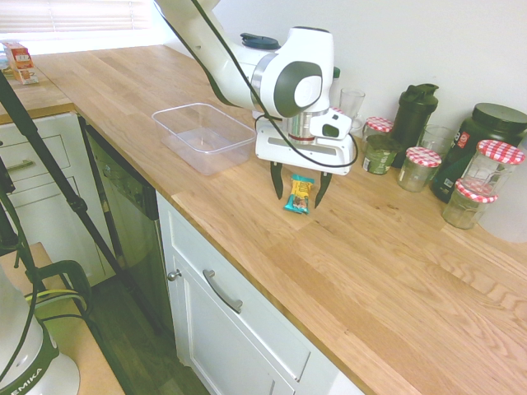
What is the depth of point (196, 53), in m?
0.475
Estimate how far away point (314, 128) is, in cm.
57.9
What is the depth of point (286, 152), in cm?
65.1
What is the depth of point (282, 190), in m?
0.727
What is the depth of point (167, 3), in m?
0.339
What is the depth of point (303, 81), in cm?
47.7
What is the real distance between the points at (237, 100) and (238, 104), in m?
0.010
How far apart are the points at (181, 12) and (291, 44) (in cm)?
20.1
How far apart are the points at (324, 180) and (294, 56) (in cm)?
26.2
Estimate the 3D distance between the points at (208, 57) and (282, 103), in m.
0.132
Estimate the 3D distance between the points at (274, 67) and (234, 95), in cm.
9.1
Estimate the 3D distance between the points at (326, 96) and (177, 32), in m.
0.267
